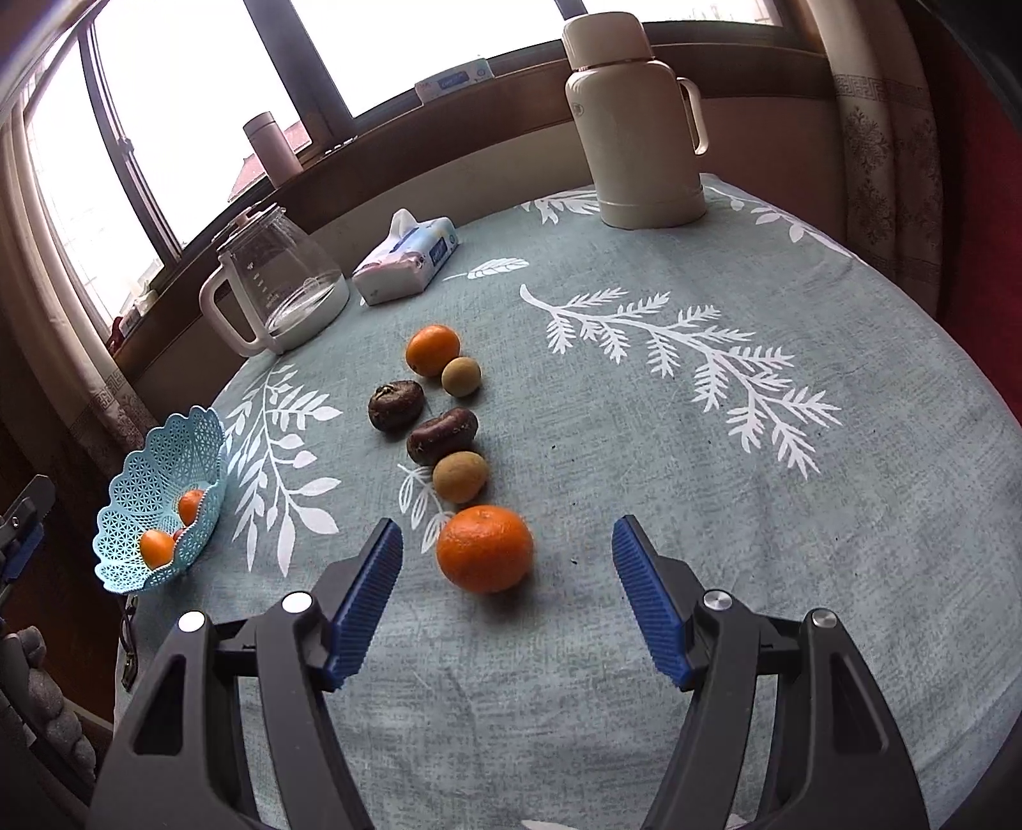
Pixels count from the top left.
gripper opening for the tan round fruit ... 1.0 inches
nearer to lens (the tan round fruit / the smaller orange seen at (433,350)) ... the tan round fruit
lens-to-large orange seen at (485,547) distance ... 5.8 inches
